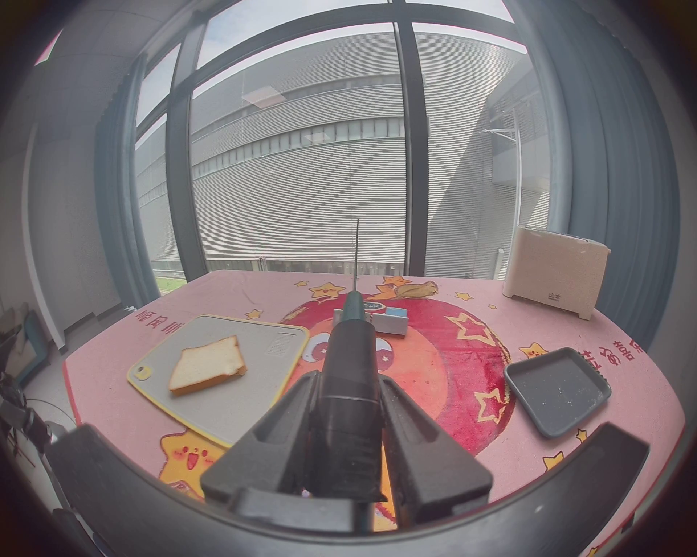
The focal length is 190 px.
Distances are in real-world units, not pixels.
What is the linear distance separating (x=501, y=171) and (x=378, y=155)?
1.800 ft

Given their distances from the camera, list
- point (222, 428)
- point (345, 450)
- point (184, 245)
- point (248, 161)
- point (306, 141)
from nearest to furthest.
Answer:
point (345, 450), point (222, 428), point (306, 141), point (248, 161), point (184, 245)

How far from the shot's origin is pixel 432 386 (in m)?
0.186

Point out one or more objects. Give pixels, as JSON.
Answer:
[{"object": "dark shallow plate", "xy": [558, 391]}]

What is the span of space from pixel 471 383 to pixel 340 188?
878 mm

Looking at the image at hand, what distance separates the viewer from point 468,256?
80.0 centimetres

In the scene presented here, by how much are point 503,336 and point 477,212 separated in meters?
0.694

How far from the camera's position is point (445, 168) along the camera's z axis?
0.681 m

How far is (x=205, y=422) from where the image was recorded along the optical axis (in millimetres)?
136

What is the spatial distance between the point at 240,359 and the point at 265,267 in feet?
3.306

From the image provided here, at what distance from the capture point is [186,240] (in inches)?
40.58

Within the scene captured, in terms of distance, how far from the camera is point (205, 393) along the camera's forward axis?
168mm

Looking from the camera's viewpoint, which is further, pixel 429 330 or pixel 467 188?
pixel 467 188

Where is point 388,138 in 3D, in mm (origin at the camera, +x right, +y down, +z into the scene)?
(177, -613, 701)

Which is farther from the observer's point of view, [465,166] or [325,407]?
[465,166]

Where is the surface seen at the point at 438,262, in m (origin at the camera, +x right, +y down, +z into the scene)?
(0.425, -0.077, 0.842)

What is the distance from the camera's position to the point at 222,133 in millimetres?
827

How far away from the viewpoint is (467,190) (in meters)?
0.694
